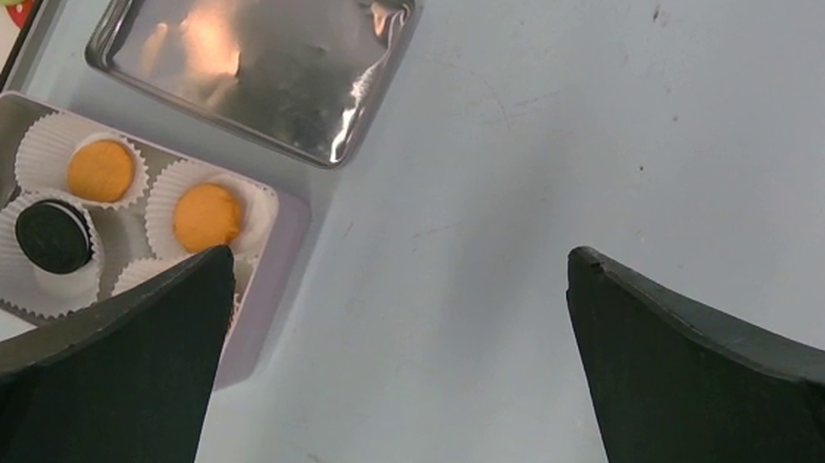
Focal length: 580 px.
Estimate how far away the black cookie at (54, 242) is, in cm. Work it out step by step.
True span ≈ 4.4 cm
Opposite edges: (41, 202), (65, 273)
Span in the image = √((65 − 41)² + (273 − 202)²) = 75 px
Distance from the camera = focal length × true span / span in the image = 580 × 4.4 / 75 = 34.0 cm
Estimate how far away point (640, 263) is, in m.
0.30
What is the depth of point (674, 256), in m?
0.30
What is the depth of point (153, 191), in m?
0.32
